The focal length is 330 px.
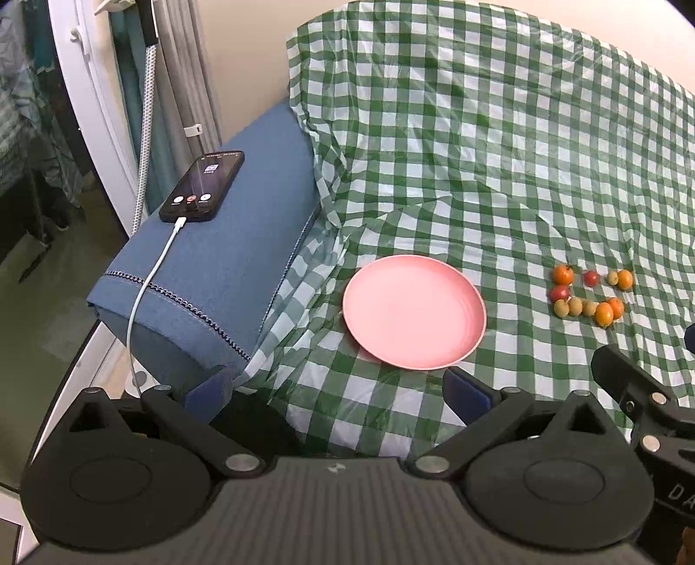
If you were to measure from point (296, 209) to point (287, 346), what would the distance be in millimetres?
212

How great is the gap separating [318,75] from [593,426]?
2.380ft

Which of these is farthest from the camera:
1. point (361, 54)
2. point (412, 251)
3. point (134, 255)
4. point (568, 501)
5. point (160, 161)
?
point (160, 161)

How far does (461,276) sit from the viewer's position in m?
0.459

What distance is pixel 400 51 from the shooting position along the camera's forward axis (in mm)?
564

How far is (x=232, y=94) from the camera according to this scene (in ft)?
2.955

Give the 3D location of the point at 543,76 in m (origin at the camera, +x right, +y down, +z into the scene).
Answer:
(0.470, -0.487, 0.505)

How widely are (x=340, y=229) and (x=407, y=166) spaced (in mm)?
247

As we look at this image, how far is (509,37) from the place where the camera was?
47.9 centimetres

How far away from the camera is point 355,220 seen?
578mm

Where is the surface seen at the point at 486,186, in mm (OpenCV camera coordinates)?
(308, -212, 595)

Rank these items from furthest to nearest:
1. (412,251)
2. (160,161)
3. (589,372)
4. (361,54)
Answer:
(160,161) > (361,54) > (412,251) > (589,372)

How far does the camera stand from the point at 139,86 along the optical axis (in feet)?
2.003

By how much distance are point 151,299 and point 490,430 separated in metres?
0.298

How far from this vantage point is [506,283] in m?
0.479

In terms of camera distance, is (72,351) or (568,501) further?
(72,351)

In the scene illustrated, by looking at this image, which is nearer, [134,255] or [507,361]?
[134,255]

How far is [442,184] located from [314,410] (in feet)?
1.714

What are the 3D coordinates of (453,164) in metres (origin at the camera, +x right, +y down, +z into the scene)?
(0.247, -0.266, 0.625)

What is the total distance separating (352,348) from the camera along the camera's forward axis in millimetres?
407

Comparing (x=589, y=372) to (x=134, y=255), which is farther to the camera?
(x=589, y=372)

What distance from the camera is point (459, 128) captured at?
607mm

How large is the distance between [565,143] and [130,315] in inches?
34.07
